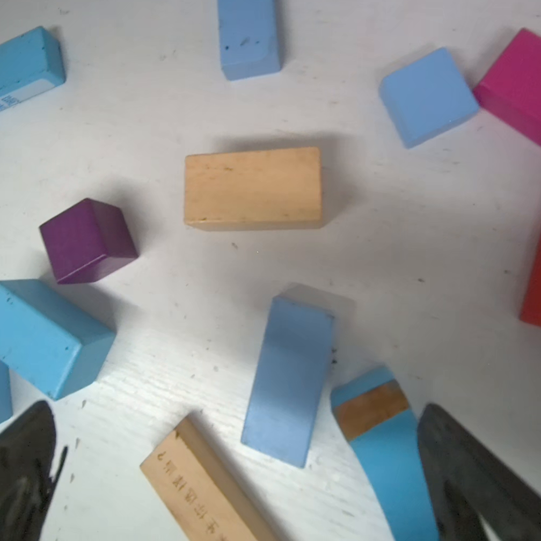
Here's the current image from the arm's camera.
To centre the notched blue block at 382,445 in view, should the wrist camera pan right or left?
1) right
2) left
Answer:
1
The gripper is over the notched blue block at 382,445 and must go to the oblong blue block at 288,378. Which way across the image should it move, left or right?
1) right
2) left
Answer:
2
